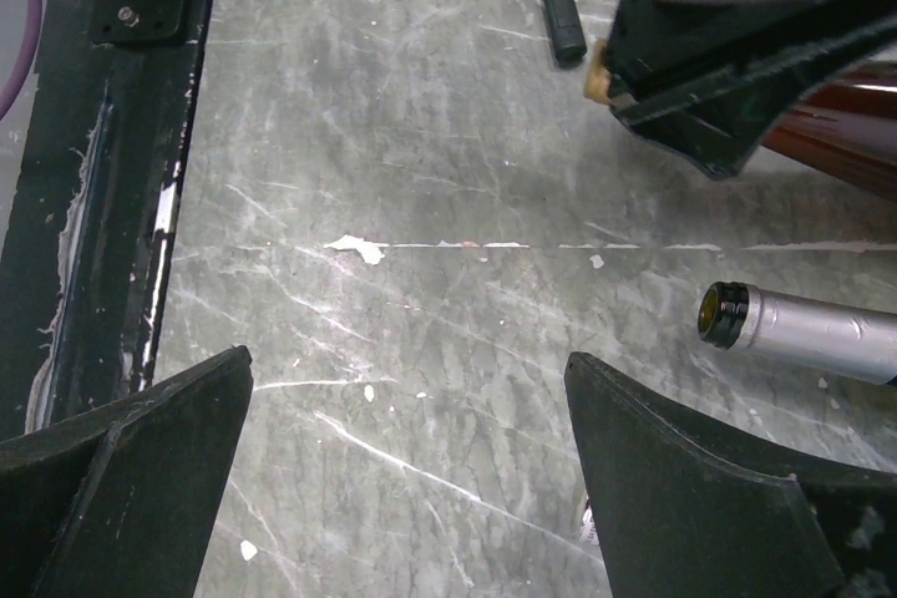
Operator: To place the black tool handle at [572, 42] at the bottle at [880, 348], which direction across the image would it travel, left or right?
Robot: right
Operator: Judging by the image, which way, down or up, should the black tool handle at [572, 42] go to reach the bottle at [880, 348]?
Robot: down
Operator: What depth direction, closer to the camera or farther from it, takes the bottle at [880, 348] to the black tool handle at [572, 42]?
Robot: farther
